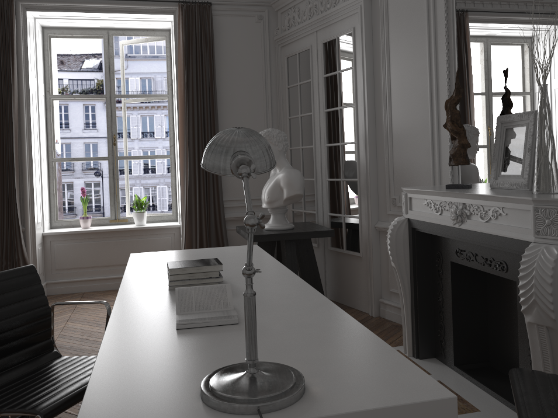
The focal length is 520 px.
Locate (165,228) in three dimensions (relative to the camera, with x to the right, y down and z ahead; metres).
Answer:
(-1.30, 0.22, 5.95)

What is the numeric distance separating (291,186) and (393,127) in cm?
98

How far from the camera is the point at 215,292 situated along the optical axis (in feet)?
6.90

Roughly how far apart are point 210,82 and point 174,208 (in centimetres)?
165

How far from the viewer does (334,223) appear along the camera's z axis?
16.3 ft

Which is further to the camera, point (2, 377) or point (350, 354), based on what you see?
point (2, 377)

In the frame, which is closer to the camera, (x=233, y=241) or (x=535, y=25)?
(x=535, y=25)

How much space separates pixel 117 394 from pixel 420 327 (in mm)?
2548

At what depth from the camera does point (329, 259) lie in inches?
200

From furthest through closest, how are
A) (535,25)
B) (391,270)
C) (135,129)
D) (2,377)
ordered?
(135,129)
(391,270)
(535,25)
(2,377)

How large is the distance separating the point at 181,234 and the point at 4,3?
2961 millimetres

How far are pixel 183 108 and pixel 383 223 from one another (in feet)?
8.12

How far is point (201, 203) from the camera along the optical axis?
18.2 ft

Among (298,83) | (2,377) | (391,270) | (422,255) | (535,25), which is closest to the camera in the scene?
(2,377)

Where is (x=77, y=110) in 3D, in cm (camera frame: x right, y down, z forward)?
(-340, -166, 856)

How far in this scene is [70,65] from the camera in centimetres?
847

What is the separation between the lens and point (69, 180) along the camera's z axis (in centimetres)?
859

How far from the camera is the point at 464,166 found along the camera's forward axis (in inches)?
137

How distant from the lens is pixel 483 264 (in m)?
2.93

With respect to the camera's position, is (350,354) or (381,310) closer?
(350,354)

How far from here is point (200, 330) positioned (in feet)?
6.13

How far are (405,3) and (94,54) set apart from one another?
6268mm

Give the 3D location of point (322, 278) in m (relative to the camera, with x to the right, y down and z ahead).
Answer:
(0.44, 0.69, 5.21)
